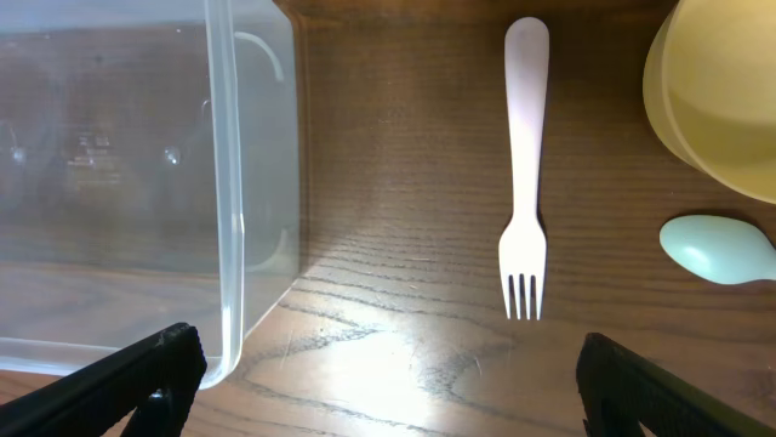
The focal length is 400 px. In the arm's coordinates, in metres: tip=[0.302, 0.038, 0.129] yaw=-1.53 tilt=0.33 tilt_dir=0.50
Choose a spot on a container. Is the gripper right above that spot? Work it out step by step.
Container: at (149, 141)
Going straight down, the gripper lands at: (422, 245)
Offset right in the image ~ -0.178 m
Offset up in the image ~ 0.062 m
Image right, in the arm's axes = (cos(yaw), sin(yaw)) = (cos(-1.53), sin(-1.53)) = (0.041, -0.999)
Image up, in the arm's axes = (-sin(yaw), cos(yaw)) = (0.999, 0.041)
Move = offset right * image right + offset up * image up = -0.178 * (0.041, -0.999) + 0.062 * (0.999, 0.041) = (0.055, 0.180) m
Goal = tip + move = (0.302, 0.038) + (0.055, 0.180) = (0.357, 0.218) m
Distance to move = sqrt(0.055**2 + 0.180**2) = 0.188 m
Lined up (within 0.02 m)? 0.188 >= 0.02, so no
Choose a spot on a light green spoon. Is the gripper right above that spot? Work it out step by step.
Light green spoon: at (718, 247)
Going straight down, the gripper lands at: (422, 245)
Offset right in the image ~ 0.152 m
Offset up in the image ~ 0.007 m
Image right, in the arm's axes = (cos(yaw), sin(yaw)) = (cos(-1.53), sin(-1.53)) = (0.041, -0.999)
Image up, in the arm's axes = (-sin(yaw), cos(yaw)) = (0.999, 0.041)
Move = offset right * image right + offset up * image up = 0.152 * (0.041, -0.999) + 0.007 * (0.999, 0.041) = (0.013, -0.152) m
Goal = tip + move = (0.302, 0.038) + (0.013, -0.152) = (0.315, -0.114) m
Distance to move = sqrt(0.013**2 + (-0.152)**2) = 0.153 m
Lined up (within 0.02 m)? 0.153 >= 0.02, so no
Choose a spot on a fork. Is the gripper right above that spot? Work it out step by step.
Fork: at (526, 44)
Going straight down, the gripper lands at: (422, 245)
Offset right in the image ~ 0.054 m
Offset up in the image ~ 0.111 m
Image right, in the arm's axes = (cos(yaw), sin(yaw)) = (cos(-1.53), sin(-1.53)) = (0.041, -0.999)
Image up, in the arm's axes = (-sin(yaw), cos(yaw)) = (0.999, 0.041)
Move = offset right * image right + offset up * image up = 0.054 * (0.041, -0.999) + 0.111 * (0.999, 0.041) = (0.113, -0.049) m
Goal = tip + move = (0.302, 0.038) + (0.113, -0.049) = (0.415, -0.011) m
Distance to move = sqrt(0.113**2 + (-0.049)**2) = 0.123 m
Lined up (within 0.02 m)? 0.123 >= 0.02, so no
